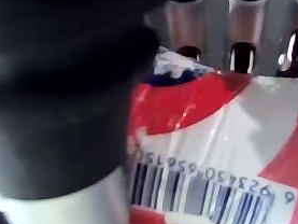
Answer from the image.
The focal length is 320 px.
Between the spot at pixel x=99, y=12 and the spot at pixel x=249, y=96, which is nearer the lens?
The spot at pixel x=99, y=12
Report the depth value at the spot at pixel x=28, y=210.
7.3 cm
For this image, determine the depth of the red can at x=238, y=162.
8.9 cm
